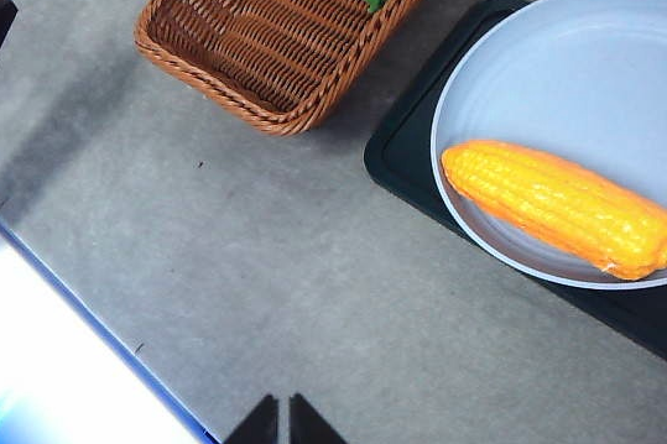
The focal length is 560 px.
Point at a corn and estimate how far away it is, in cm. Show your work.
Position in the image: (561, 203)
Opposite edges: (540, 239), (576, 165)
Apparent size = √((576 − 540)² + (239 − 165)²) = 82 px
Actual size ≈ 4.5 cm
Depth = focal length × actual size / apparent size = 560 × 4.5 / 82 = 30.7 cm
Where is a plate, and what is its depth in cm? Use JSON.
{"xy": [566, 79], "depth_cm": 36.7}
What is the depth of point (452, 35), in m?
0.41
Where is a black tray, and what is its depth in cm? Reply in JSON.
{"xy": [399, 147], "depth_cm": 40.2}
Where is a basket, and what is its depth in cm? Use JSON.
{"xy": [275, 50], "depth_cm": 46.7}
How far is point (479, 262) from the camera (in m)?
0.36
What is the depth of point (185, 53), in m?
0.49
